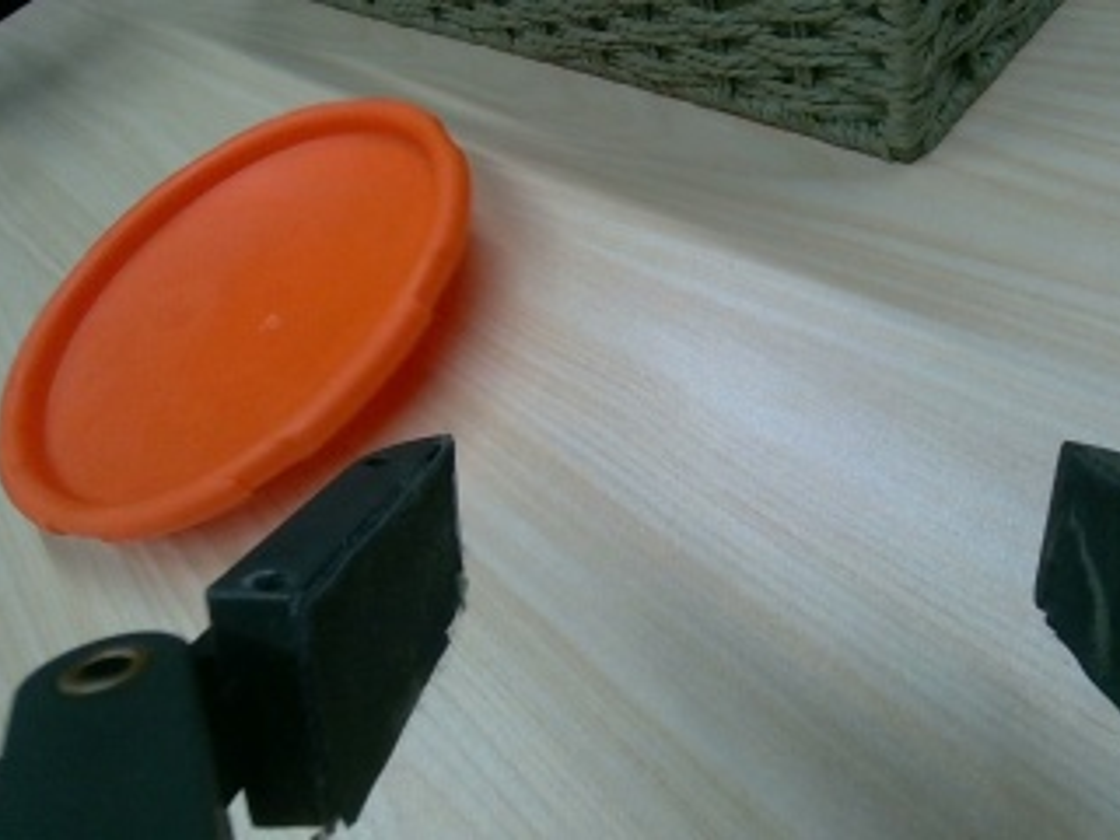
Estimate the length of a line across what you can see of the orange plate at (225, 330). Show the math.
Actual size ≈ 14.5 cm
Opposite edges: (34, 520), (435, 119)
Apparent size = √((435 - 34)² + (520 - 119)²) = 567 px
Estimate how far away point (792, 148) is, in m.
0.206
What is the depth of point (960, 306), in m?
0.165
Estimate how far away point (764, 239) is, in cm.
19.2
